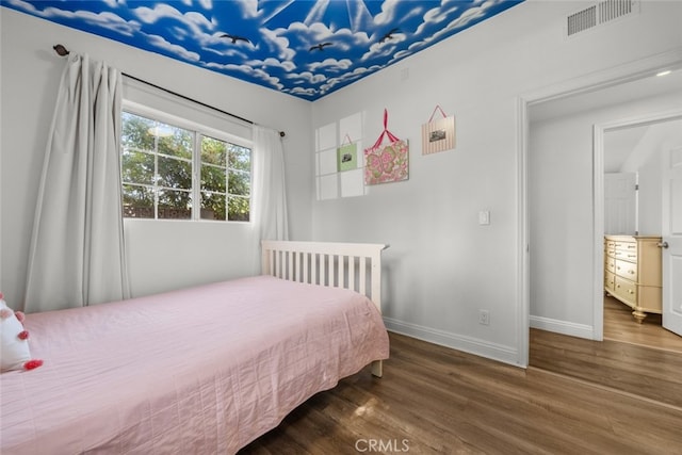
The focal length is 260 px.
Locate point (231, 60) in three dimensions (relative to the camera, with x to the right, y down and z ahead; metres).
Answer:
(-0.92, -1.41, 2.19)

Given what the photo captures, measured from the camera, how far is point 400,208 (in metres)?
2.38

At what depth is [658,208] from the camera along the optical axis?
123 inches

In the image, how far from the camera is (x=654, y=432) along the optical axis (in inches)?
47.8

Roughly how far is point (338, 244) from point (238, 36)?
5.58 ft

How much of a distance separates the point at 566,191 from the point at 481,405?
7.14ft

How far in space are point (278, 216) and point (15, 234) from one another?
172 cm

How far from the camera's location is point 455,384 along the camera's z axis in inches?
63.4

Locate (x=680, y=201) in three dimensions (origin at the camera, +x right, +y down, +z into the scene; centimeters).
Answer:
(297, -22, 228)

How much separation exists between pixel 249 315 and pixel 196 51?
2082 millimetres

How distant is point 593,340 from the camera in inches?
88.6

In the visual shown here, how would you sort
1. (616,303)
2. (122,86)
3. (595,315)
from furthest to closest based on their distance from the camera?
(616,303) > (595,315) > (122,86)

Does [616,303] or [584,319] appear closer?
[584,319]

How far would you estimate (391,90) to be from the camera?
2.42 metres

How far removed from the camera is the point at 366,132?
8.51 ft

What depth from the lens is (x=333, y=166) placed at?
2879 millimetres

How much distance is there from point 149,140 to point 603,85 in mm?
3122

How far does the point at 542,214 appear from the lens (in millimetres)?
2602

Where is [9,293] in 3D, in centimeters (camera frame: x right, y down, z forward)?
(-192, 38, 151)

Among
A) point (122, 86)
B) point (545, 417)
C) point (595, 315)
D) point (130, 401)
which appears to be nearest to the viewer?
point (130, 401)

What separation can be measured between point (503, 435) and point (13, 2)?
348 centimetres

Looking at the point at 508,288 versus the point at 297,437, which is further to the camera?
the point at 508,288
